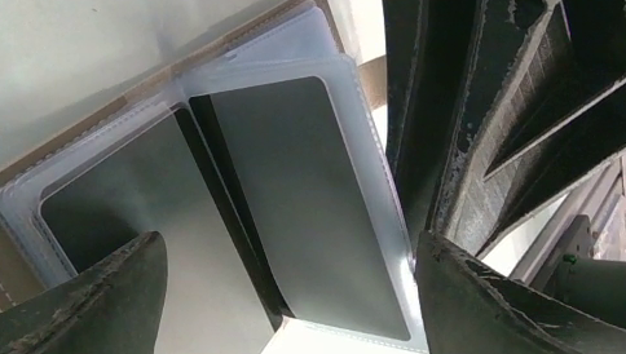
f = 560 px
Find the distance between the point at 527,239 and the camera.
It's about 43.1 cm away.
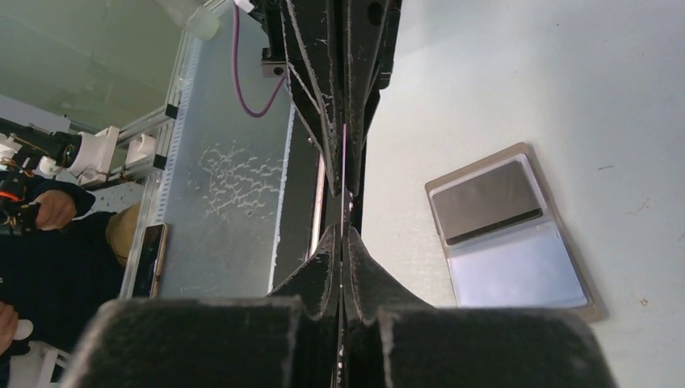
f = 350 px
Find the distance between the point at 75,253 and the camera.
It's about 88.9 cm away.
